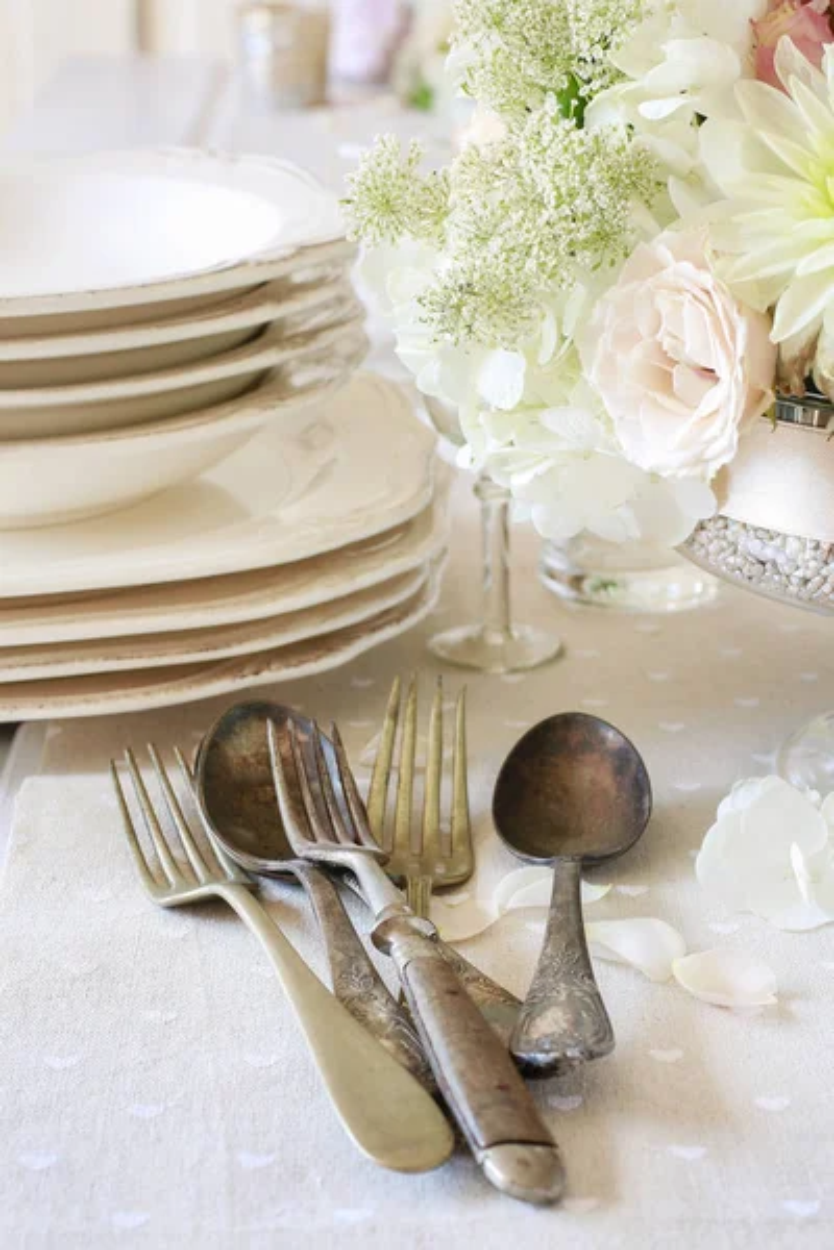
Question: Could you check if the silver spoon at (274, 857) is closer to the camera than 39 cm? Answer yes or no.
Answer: no

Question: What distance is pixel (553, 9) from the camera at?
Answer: 70.5 cm

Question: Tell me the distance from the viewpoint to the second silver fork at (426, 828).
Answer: 75.1 cm

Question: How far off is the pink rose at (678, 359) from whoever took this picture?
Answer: 70.1 cm

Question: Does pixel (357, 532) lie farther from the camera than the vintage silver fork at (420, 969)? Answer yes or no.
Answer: yes

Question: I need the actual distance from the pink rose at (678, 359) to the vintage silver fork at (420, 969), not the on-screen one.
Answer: 18.5 cm

